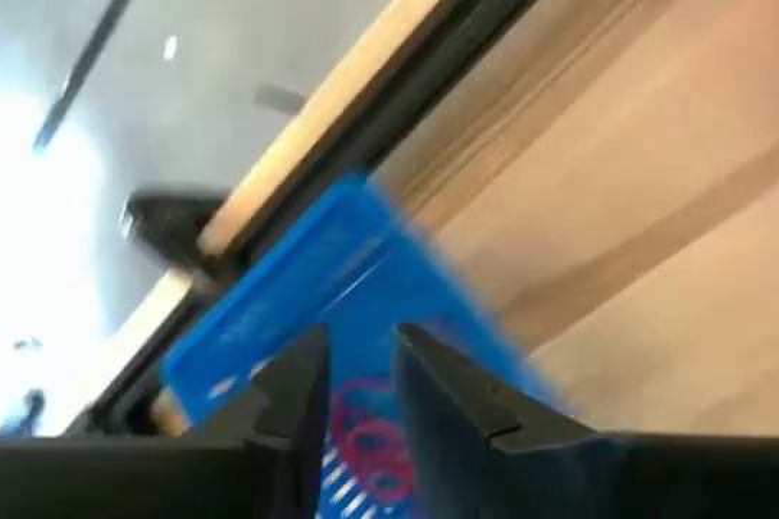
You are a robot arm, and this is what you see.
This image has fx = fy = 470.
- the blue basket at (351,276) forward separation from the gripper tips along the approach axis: 8.7 cm
